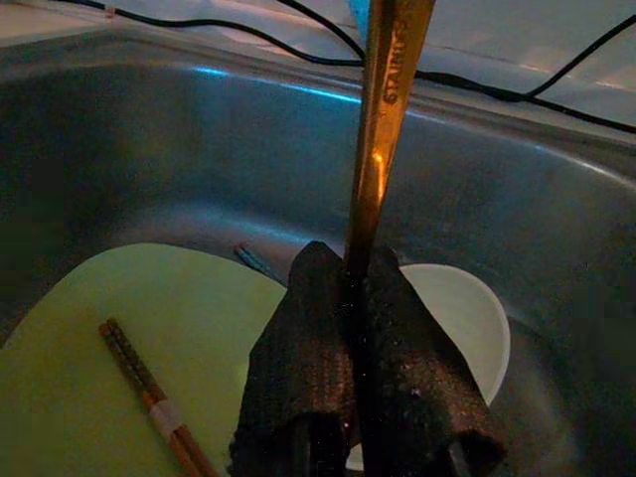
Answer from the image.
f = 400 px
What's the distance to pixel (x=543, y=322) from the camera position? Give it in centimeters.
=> 34.6
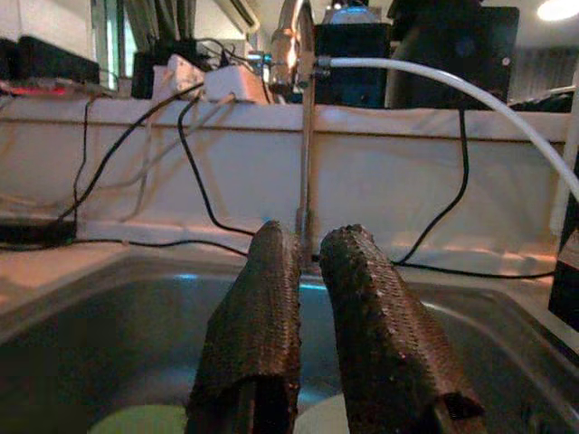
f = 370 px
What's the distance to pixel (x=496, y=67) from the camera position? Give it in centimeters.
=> 51.1
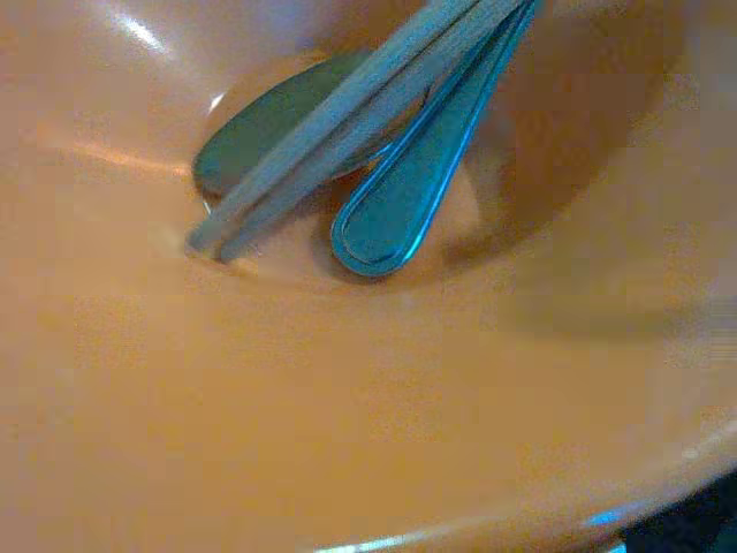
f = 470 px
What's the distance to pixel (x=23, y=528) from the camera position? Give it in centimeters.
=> 5.6
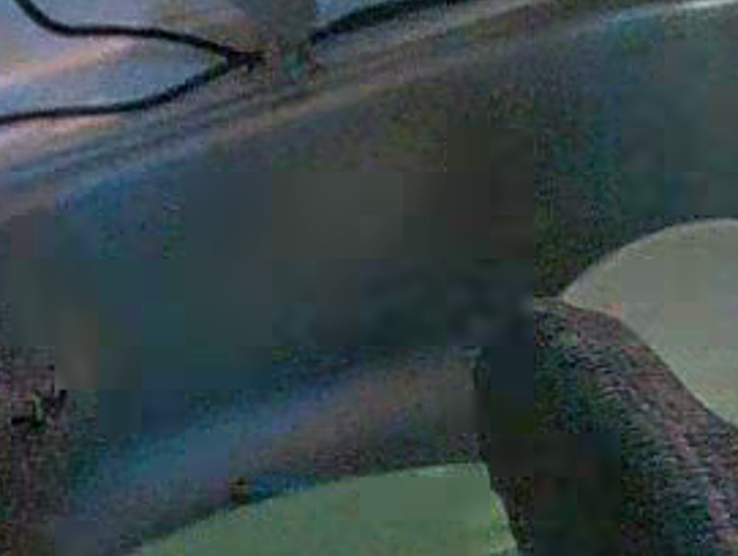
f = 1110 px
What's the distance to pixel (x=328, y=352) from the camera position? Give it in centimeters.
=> 56.3
